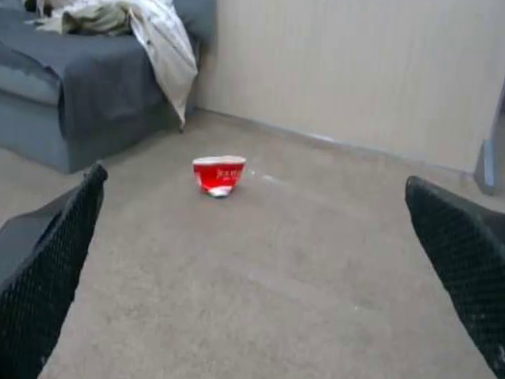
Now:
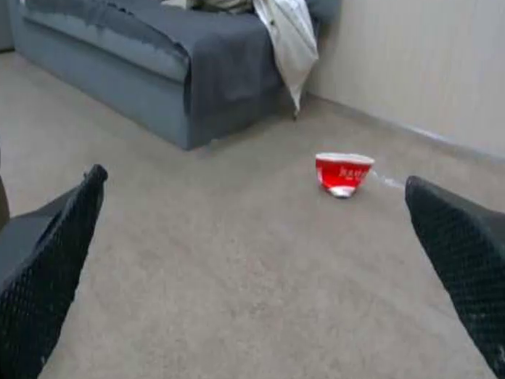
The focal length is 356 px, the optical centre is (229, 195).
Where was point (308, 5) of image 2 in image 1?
[184, 24]
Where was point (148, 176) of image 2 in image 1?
[26, 205]
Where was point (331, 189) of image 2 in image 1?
[210, 190]
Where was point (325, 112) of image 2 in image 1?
[211, 122]
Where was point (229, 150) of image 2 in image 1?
[115, 168]
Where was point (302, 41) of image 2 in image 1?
[181, 57]
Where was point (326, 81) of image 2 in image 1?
[211, 94]
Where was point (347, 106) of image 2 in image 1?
[231, 115]
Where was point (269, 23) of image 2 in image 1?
[146, 43]
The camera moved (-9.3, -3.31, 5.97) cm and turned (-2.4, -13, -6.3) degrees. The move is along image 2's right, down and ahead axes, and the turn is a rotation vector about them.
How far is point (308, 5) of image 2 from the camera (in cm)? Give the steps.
Same point in image 1: (184, 24)
Lens distortion: small, but non-square pixels can throw off triangulation
Estimated depth ≈ 133.6 cm
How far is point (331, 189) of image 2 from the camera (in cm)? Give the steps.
Same point in image 1: (210, 190)
Lens distortion: small
With the camera's turn undone = (210, 190) rotated by (2.4, 13, 6.3) degrees = (293, 177)
Shift in x = 293 − 331 = -38 px
Pixels from centre = 293 − 229 = 64 px
Depth = (focal length × move right − pixels from centre × move ahead) ÷ shift = (356 × (-9.3) − 64 × 5.97) ÷ (-38) = (-3310.8 − 382.08) ÷ (-38) = -3692.88 ÷ (-38) = 97.2 cm
